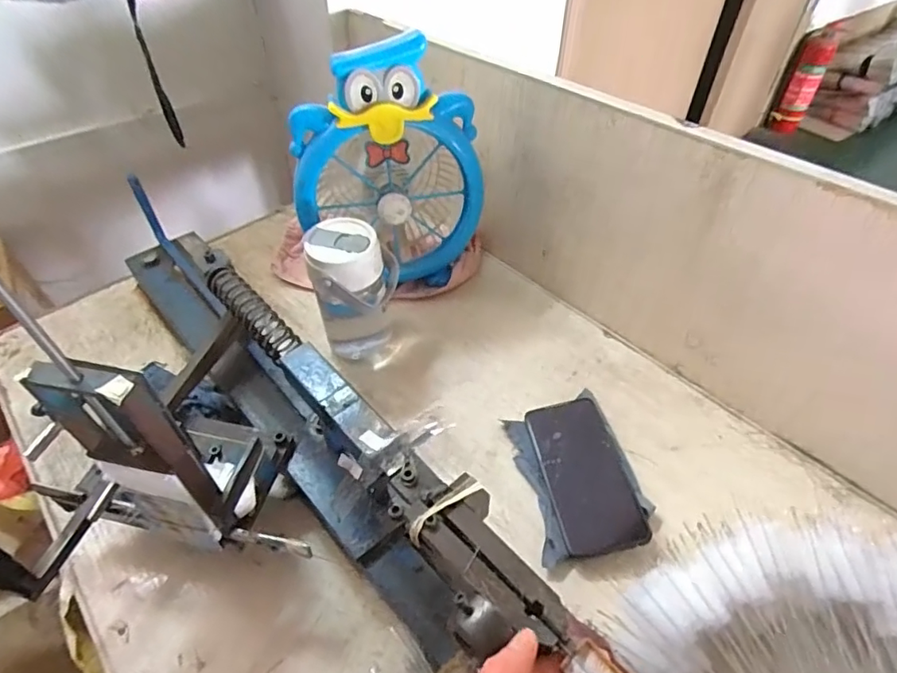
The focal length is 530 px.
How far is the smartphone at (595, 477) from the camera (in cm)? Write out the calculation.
Edges: (563, 403), (614, 552)
True span parallel to the image plane ≈ 15.8 cm
Span in the image = √((614 - 563)² + (552 - 403)²) = 157 px
Depth = focal length · true span / span in the image = 530 · 15.8 / 157 = 53.3 cm
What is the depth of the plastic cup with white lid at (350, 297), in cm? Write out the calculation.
Edges: (328, 219), (370, 360)
True span parallel to the image plane ≈ 17.1 cm
Span in the image = √((370 - 328)² + (360 - 219)²) = 147 px
Depth = focal length · true span / span in the image = 530 · 17.1 / 147 = 61.7 cm
